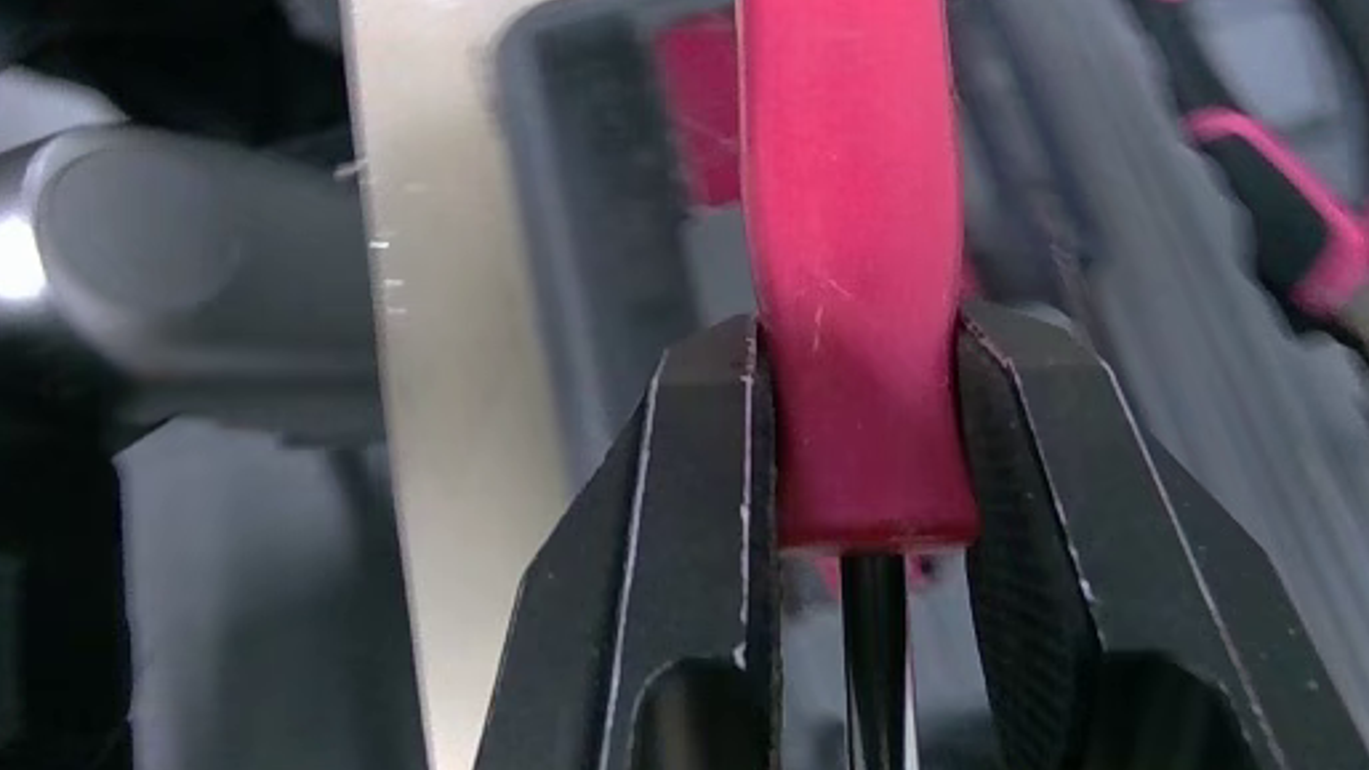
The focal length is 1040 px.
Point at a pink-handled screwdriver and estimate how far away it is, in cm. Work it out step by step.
Pixel: (837, 94)
Edges: (760, 319), (957, 303)
Span in the image = sqrt((957 - 760)^2 + (319 - 303)^2) = 198 px
Real span: about 1.8 cm
Distance from the camera = focal length * real span / span in the image = 1040 * 1.8 / 198 = 9.5 cm
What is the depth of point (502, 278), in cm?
21.9
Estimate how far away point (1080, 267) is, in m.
0.193
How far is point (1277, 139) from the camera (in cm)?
19.6
